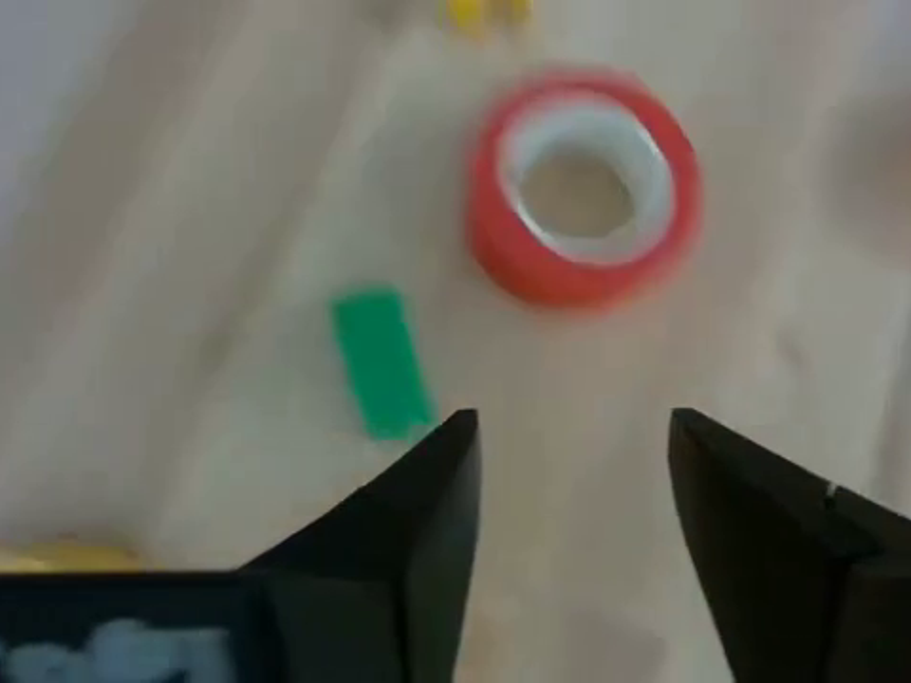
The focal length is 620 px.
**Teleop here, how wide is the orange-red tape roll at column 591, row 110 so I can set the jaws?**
The orange-red tape roll at column 591, row 110: about 2.3 inches.

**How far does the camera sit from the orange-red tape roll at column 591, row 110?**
Roughly 6.4 inches.

